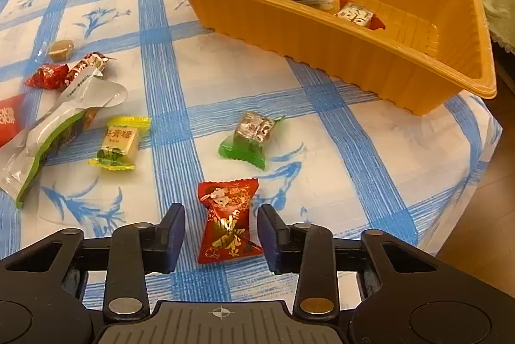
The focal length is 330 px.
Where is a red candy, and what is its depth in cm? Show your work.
Pixel: (227, 200)
Opposite edges: (226, 182), (230, 259)
Size in pixels = sqrt((230 - 226)^2 + (259 - 182)^2) = 77 px
True size: about 4.0 cm
Distance from the camera = focal length * true size / size in pixels = 330 * 4.0 / 77 = 17.1 cm
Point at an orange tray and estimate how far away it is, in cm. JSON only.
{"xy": [419, 71], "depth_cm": 18.3}
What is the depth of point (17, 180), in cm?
18.7
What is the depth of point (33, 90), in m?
0.257
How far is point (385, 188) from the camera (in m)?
0.187
